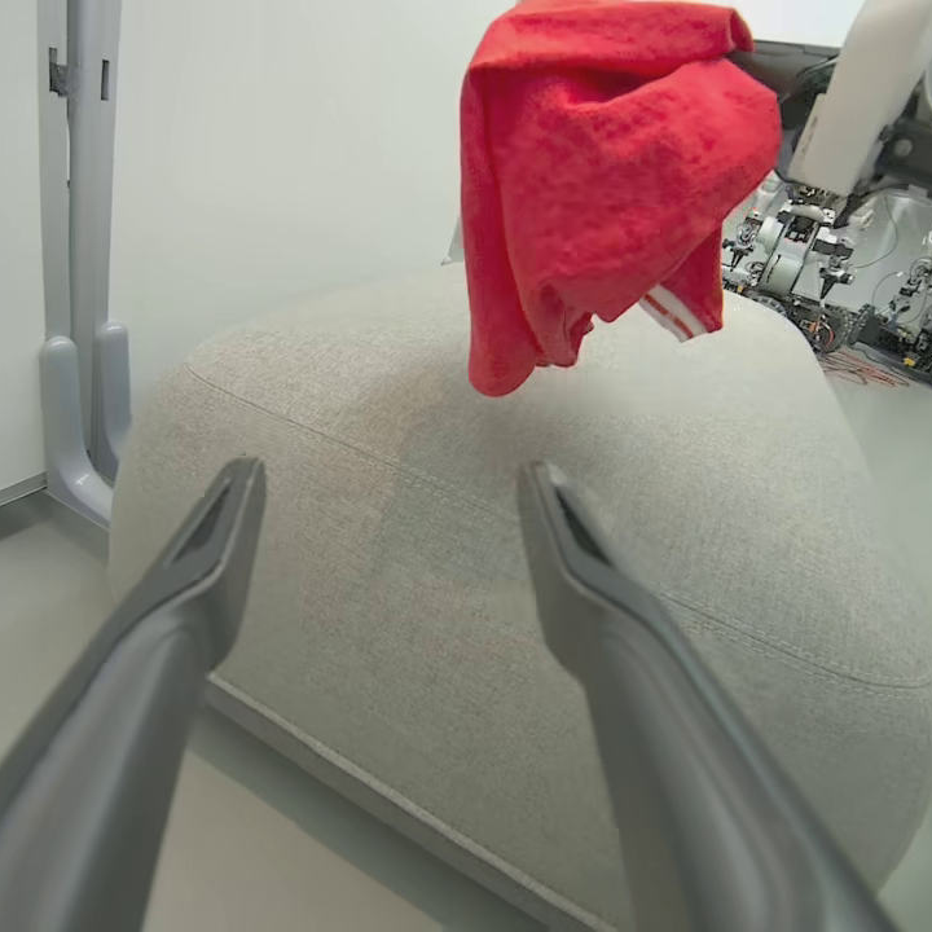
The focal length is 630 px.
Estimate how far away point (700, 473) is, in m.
0.394
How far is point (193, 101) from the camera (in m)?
0.674
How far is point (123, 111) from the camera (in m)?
0.608
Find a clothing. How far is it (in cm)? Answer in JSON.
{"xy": [620, 124], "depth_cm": 22.6}
